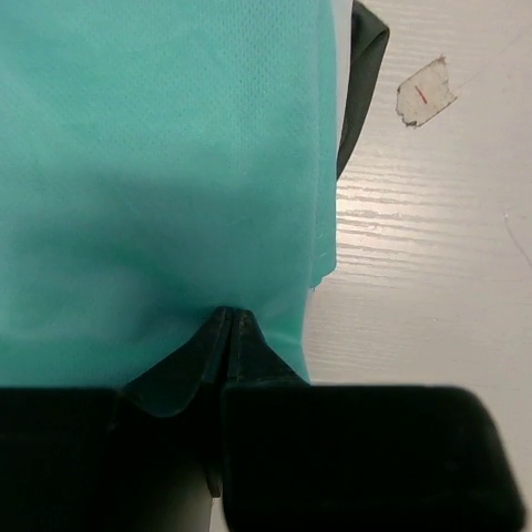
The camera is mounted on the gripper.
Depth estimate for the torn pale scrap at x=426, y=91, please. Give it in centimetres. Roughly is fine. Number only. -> 19
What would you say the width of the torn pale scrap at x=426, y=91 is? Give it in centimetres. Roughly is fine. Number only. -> 3
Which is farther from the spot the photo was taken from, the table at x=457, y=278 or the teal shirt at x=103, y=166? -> table
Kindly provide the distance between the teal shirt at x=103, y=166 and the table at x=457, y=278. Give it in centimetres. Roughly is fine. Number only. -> 16
